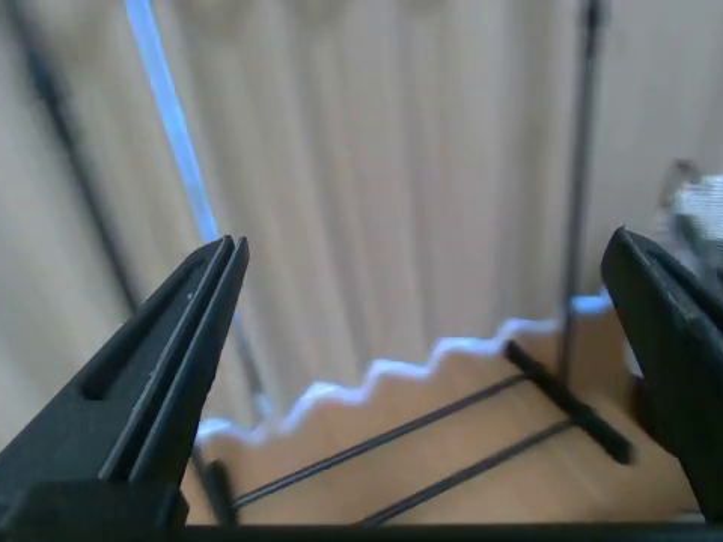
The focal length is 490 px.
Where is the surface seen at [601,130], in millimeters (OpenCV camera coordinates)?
(551, -325, 1097)

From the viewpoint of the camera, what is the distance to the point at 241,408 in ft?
3.679

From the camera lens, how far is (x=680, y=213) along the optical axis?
0.886 m

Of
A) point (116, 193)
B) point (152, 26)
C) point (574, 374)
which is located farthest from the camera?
point (574, 374)

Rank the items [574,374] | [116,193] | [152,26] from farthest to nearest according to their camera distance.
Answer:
[574,374], [116,193], [152,26]

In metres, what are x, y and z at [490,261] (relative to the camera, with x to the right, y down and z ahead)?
(0.306, -0.025, 1.157)

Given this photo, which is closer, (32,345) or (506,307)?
(32,345)

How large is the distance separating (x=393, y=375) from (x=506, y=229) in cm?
46.2

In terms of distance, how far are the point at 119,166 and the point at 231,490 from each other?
678 mm

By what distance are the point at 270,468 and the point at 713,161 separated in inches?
53.68

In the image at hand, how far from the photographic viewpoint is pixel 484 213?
109.0 centimetres

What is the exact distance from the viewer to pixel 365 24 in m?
0.841

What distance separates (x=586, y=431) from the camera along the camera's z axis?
1.023m

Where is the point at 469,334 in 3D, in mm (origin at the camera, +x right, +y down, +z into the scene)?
(281, 165, 1274)

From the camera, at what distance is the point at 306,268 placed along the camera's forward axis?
103.3cm

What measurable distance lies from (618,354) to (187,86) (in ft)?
3.729

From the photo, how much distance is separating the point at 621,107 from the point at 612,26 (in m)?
0.181

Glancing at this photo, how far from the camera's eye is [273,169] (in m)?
0.924

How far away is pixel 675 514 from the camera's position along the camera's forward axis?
2.829 ft

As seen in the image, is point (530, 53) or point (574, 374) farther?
point (574, 374)

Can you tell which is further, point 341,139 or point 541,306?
point 541,306

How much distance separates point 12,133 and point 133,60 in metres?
0.202

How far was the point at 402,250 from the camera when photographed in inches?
42.13
